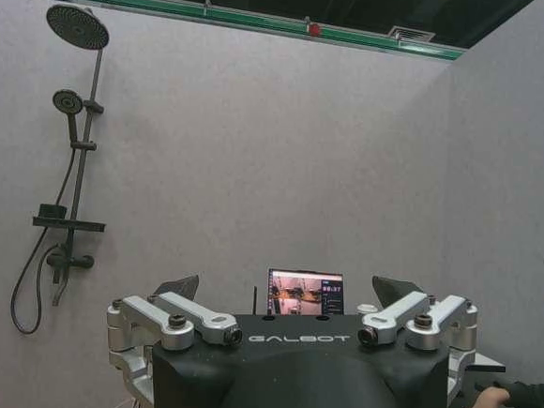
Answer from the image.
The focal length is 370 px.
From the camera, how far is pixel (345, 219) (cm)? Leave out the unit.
184.0
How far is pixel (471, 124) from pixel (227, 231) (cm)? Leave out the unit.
128.6
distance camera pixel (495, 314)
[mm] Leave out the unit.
1507
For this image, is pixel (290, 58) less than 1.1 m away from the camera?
Nope
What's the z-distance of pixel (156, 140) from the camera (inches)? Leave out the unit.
68.6
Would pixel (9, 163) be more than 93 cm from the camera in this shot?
Yep
